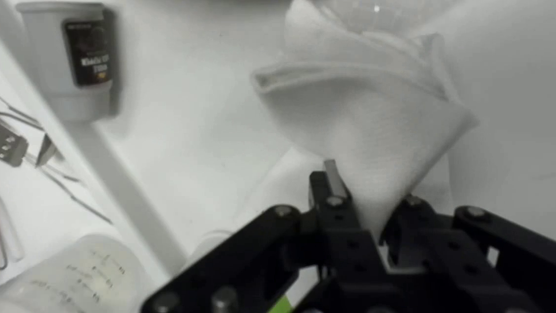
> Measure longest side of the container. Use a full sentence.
The estimate for the length of the container is 7.0 cm.
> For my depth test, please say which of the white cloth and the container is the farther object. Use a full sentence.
Between the white cloth and the container, the more distant from the lens is the container.
